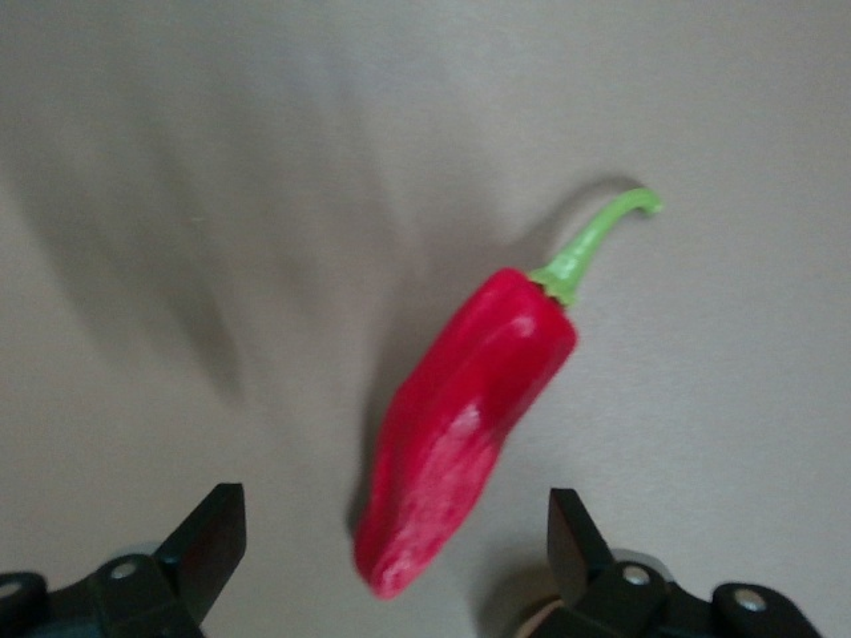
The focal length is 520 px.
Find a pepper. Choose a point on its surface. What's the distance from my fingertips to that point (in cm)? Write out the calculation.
Where the fingertips would meet: pixel (397, 519), depth ≈ 16.4 cm
Pepper: pixel (500, 348), depth ≈ 15.8 cm
Forward = object depth − fingertip depth = 15.8 − 16.4 = -0.6 cm
Right of the fingertips ≈ 3.2 cm
Down from the fingertips ≈ -5.5 cm
Distance = √(forward² + right² + down²) = √((-0.6)² + 3.2² + (-5.5)²) = 6.4 cm
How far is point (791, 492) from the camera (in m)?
0.20
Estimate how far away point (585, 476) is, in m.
0.20
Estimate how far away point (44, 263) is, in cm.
17.9
